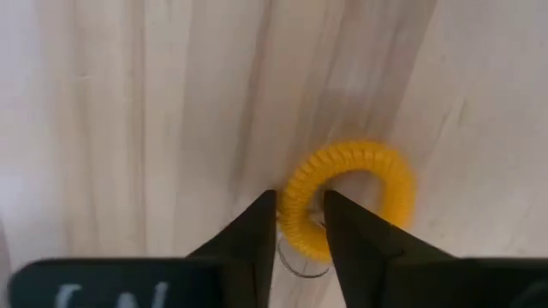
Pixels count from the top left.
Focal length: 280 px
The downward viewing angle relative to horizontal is 69°.
